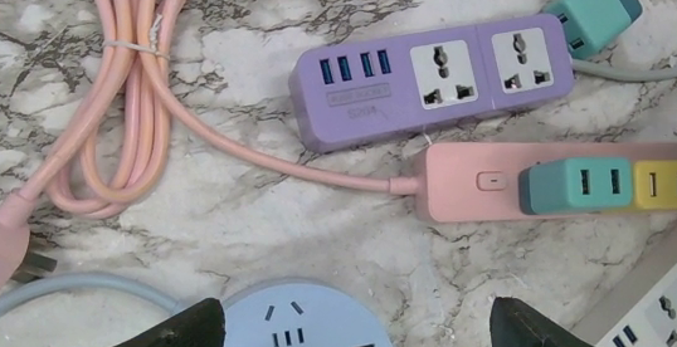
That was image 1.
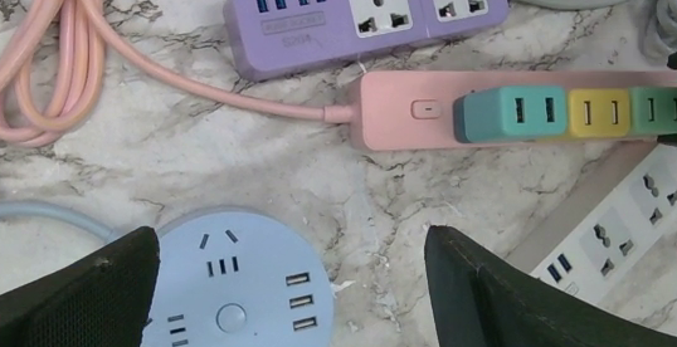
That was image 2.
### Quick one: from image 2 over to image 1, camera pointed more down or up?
up

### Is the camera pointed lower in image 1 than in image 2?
no

